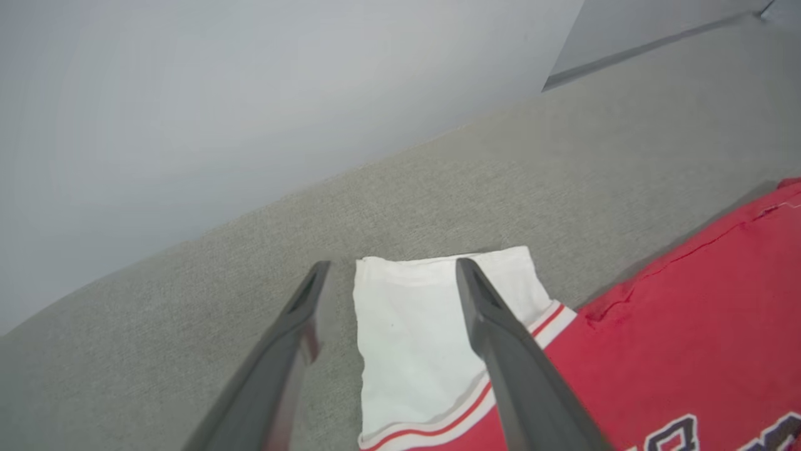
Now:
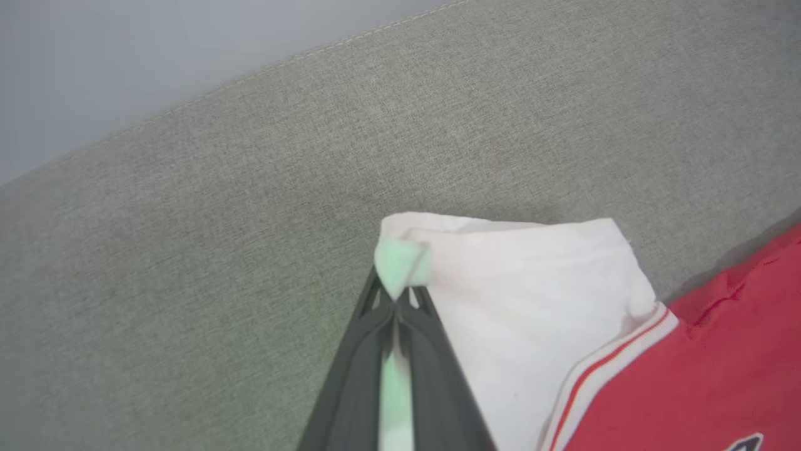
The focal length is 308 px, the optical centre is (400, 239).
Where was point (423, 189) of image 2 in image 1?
[402, 243]
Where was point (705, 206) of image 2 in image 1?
[596, 241]
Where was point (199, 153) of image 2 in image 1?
[272, 232]
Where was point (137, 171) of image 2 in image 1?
[236, 244]
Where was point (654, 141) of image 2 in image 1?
[550, 205]
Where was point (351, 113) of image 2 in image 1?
[359, 205]
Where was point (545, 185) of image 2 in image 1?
[478, 236]
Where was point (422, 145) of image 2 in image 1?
[400, 219]
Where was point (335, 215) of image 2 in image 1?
[349, 261]
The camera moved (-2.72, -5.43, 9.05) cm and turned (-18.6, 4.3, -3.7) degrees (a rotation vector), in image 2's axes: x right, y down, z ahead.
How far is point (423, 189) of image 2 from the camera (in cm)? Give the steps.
Match in image 1: (402, 243)
Lens distortion: small
With the camera's turn undone = (402, 243) rotated by (18.6, -4.3, 3.7) degrees = (381, 139)
Disparity in y = 139 - 189 = -50 px
Pixels from centre = 139 - 239 = -100 px
Depth = (focal length * move down - pixels from centre * move ahead) / disparity = (308 * (-5.43) - (-100) * 9.05) / (-50) = (-1672.44 - (-905)) / (-50) = -767.44 / (-50) = 15.3 cm
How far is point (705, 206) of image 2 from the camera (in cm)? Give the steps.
Match in image 1: (596, 241)
Lens distortion: too large to triangulate
Depth by eye: about 17.2 cm
